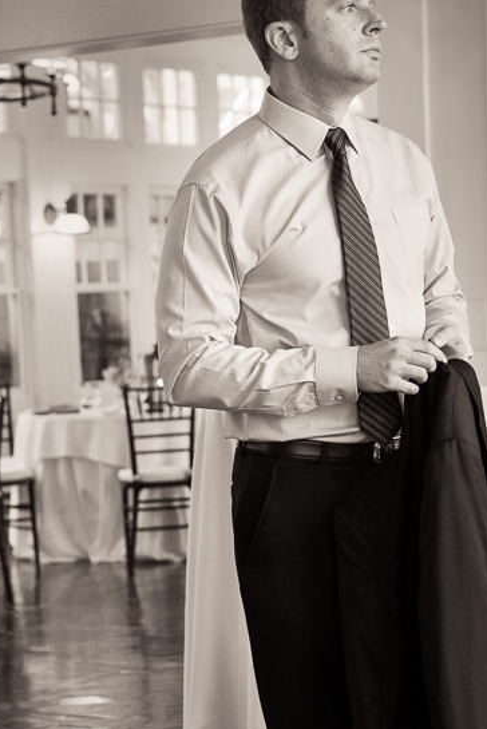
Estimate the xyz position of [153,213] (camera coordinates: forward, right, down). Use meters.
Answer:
(13.87, -0.79, -1.32)

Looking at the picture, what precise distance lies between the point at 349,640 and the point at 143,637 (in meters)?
4.50

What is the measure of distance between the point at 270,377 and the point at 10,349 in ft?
34.3

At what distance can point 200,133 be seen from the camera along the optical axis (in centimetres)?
1424

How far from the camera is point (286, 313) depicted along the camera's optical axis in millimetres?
2556

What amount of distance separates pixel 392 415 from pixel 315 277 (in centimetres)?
25

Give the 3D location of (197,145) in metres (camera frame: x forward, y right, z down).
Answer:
(14.20, -0.41, -1.96)

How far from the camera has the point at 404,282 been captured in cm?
263

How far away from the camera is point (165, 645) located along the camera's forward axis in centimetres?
663

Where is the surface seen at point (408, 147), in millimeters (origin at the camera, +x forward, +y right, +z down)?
(2763, 289, -378)

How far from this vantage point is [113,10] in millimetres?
4980

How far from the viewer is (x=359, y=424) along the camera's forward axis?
2.51 m

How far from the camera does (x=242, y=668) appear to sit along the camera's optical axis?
3.99 meters

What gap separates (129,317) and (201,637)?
959 centimetres

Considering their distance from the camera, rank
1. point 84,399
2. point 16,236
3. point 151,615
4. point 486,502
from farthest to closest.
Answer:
point 16,236 → point 84,399 → point 151,615 → point 486,502

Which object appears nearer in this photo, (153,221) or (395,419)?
(395,419)

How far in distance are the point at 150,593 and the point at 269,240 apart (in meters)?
5.79

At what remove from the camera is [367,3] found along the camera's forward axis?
2.56 metres

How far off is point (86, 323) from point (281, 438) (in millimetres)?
10780

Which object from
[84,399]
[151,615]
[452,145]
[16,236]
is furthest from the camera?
[16,236]

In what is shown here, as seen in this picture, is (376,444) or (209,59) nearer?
(376,444)

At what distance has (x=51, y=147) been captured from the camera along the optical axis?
42.2 feet

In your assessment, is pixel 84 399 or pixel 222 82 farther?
pixel 222 82
